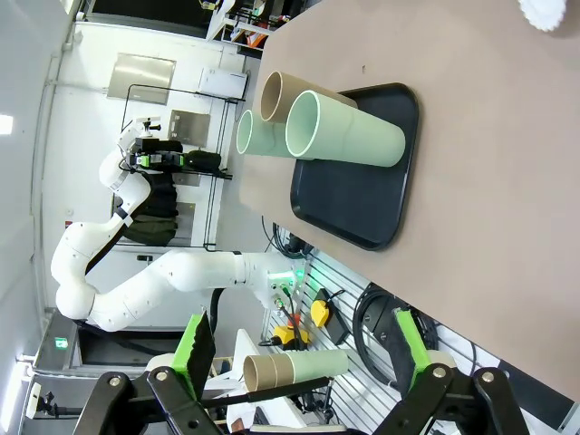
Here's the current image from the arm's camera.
In this photo, of the spot at pixel (333,55) and the spot at pixel (24,322), the one closer to the camera is the spot at pixel (333,55).
Between the spot at pixel (59,274) and the spot at pixel (298,116), the greater distance from the camera belongs to the spot at pixel (59,274).
The photo places the spot at pixel (526,244) at a depth of 28.6 cm.
The spot at pixel (263,366) and the spot at pixel (158,186) differ in depth, and the closer of them is the spot at pixel (263,366).
